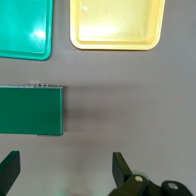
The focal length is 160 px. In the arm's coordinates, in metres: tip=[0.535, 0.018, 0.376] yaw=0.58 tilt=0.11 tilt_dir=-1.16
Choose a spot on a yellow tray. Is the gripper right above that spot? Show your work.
Yellow tray: at (116, 24)
Spot straight below the gripper: (75, 91)
Error right in the image ≈ 0.126 m
Error up in the image ≈ 0.208 m
Image right, in the arm's axes = (cos(yaw), sin(yaw)) = (cos(0.58), sin(0.58)) = (0.836, 0.548)
Image up, in the arm's axes = (-sin(yaw), cos(yaw)) = (-0.548, 0.836)
Move = error right * image right + error up * image up = 0.126 * (0.836, 0.548) + 0.208 * (-0.548, 0.836) = (-0.009, 0.243) m
New position = tip + move = (0.535, 0.018) + (-0.009, 0.243) = (0.526, 0.261) m
Length of the move = sqrt((-0.009)^2 + 0.243^2) = 0.243 m
Lined up (within 0.02 m)? 0.243 >= 0.02, so no
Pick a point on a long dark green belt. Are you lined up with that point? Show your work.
Long dark green belt: at (4, 109)
Spot straight below the gripper: (75, 91)
Error right in the image ≈ -0.217 m
Error up in the image ≈ -0.041 m
Image right, in the arm's axes = (cos(yaw), sin(yaw)) = (cos(0.58), sin(0.58)) = (0.836, 0.548)
Image up, in the arm's axes = (-sin(yaw), cos(yaw)) = (-0.548, 0.836)
Move = error right * image right + error up * image up = -0.217 * (0.836, 0.548) + (-0.041) * (-0.548, 0.836) = (-0.159, -0.153) m
New position = tip + move = (0.535, 0.018) + (-0.159, -0.153) = (0.376, -0.135) m
Length of the move = sqrt((-0.159)^2 + (-0.153)^2) = 0.221 m
Lined up (within 0.02 m)? 0.221 >= 0.02, so no
